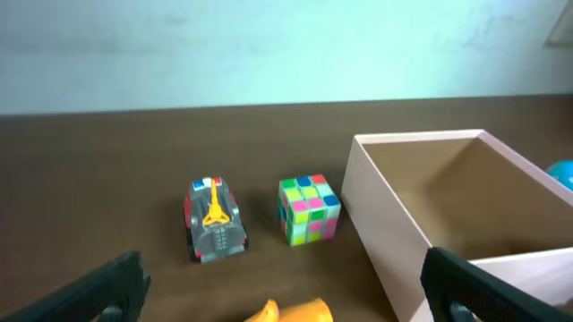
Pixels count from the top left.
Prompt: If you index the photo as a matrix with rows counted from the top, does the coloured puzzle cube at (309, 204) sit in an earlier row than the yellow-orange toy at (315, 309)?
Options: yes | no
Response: yes

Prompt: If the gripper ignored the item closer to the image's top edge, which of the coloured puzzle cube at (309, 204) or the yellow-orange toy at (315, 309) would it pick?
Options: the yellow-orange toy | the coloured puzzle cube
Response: the yellow-orange toy

